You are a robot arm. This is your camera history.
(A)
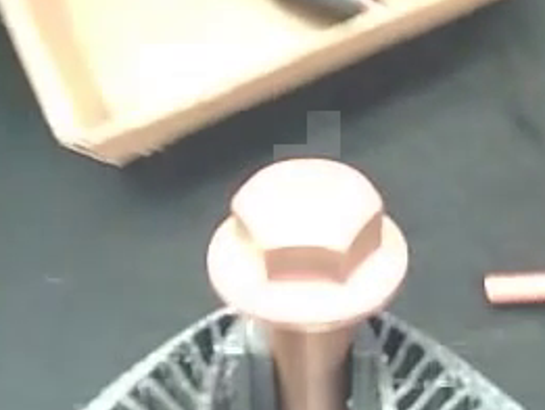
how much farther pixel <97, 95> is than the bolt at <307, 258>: 23cm
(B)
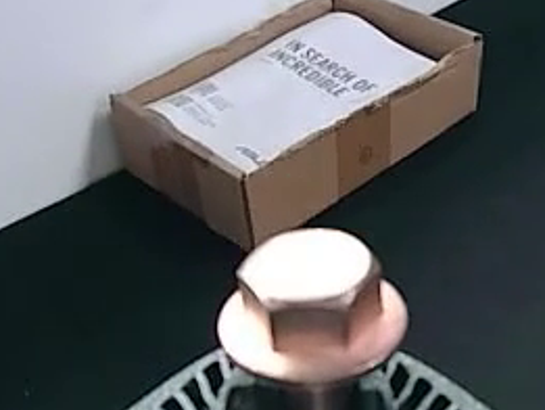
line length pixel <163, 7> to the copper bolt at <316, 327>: 42cm
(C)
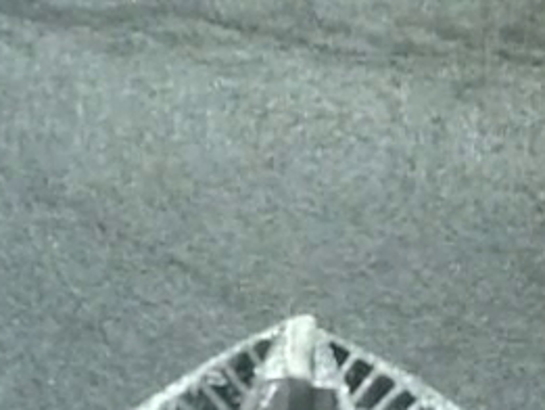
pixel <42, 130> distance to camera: 18cm
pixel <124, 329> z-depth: 17cm
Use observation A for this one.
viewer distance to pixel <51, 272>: 32cm
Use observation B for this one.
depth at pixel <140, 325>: 45cm
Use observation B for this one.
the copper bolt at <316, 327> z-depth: 11cm
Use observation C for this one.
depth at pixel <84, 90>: 19cm
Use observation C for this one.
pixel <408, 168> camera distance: 18cm
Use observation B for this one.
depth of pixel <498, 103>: 58cm
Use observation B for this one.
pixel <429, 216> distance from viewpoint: 50cm
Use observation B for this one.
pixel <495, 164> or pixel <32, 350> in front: Pixel <32, 350>
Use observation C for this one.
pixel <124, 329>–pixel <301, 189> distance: 4cm
